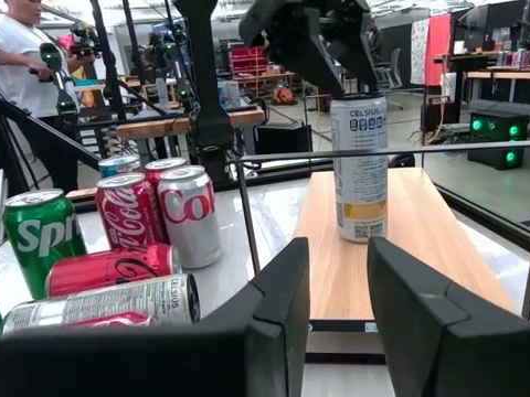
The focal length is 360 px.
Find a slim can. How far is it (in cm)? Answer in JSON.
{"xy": [42, 227], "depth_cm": 38.2}
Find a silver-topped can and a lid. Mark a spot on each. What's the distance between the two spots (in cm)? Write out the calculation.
Silver-topped can: at (187, 194), depth ≈ 42.9 cm
Lid: at (30, 199), depth ≈ 39.5 cm
Offset in the image plane ≈ 16.5 cm
Depth offset = 42.9 - 39.5 = 3.4 cm
Distance = √(offset in the image plane² + depth offset²) = √(16.5² + 3.4²) = 16.8 cm
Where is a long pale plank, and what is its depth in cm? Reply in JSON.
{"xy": [427, 232], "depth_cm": 39.0}
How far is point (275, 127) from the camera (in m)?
2.148
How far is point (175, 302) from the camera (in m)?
0.324
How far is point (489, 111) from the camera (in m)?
3.503
